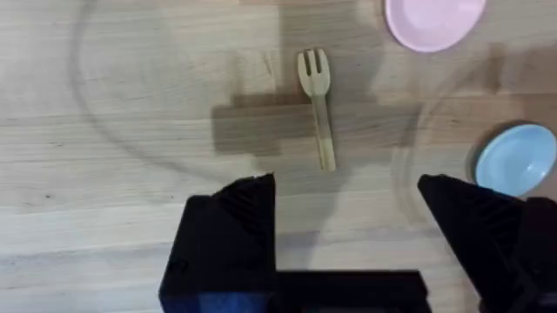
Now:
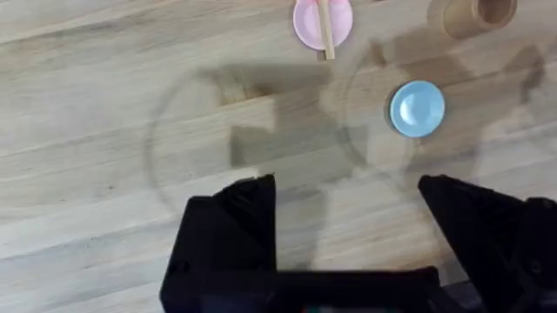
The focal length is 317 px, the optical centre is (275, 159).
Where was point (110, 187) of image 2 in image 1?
[48, 196]
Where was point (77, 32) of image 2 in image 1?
out of view
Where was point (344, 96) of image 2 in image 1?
[422, 125]
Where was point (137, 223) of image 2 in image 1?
[87, 245]
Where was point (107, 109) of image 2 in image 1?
[44, 80]
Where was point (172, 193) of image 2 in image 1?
[144, 216]
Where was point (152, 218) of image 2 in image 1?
[111, 243]
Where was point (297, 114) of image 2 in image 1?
[347, 138]
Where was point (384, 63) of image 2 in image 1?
[496, 86]
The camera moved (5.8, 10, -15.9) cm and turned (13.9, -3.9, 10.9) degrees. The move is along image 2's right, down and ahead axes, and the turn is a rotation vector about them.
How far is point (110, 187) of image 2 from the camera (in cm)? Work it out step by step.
Same point in image 1: (48, 196)
Lens distortion: small
Without the rotation = (48, 196) rotated by (-13.9, 3.9, -10.9) degrees = (82, 317)
Parallax in y = 317 - 187 = 130 px
Pixels from centre = 317 - 159 = 158 px
Depth = (focal length * move down - pixels from centre * move ahead) / parallax = (317 * 10 - 158 * (-15.9)) / 130 = (3170 - (-2512.2)) / 130 = 5682.2 / 130 = 43.7 cm
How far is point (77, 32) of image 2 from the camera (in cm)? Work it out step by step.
Same point in image 1: out of view, so can't triangulate
Depth by eye: about 40.2 cm
